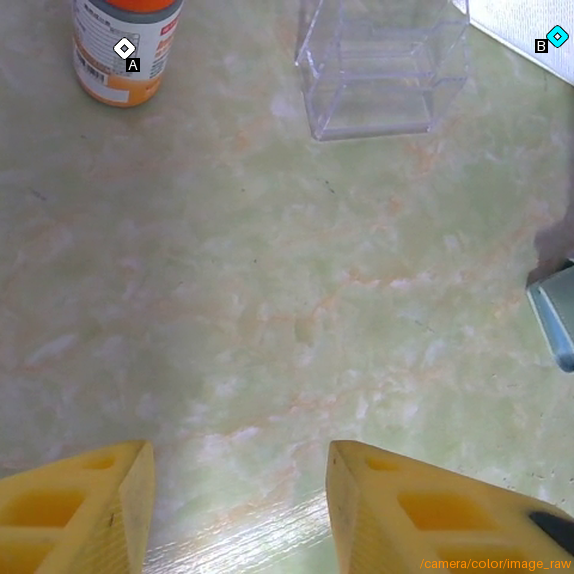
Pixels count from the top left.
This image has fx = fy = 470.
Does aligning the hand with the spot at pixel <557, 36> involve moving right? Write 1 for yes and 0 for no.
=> 1
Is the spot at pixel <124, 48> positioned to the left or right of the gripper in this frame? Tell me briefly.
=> Left for the spot at pixel <124, 48>.
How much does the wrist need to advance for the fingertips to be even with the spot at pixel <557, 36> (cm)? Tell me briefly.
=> Still 36.3 cm.
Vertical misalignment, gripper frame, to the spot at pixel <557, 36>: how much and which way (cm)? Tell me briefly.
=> Target offset 6.6 cm up.
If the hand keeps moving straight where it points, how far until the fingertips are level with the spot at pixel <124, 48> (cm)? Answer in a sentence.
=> The spot at pixel <124, 48> is 19.0 cm ahead.
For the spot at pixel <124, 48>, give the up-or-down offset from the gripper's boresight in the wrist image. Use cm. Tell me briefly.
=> 6.3 cm up relative to the gripper axis.
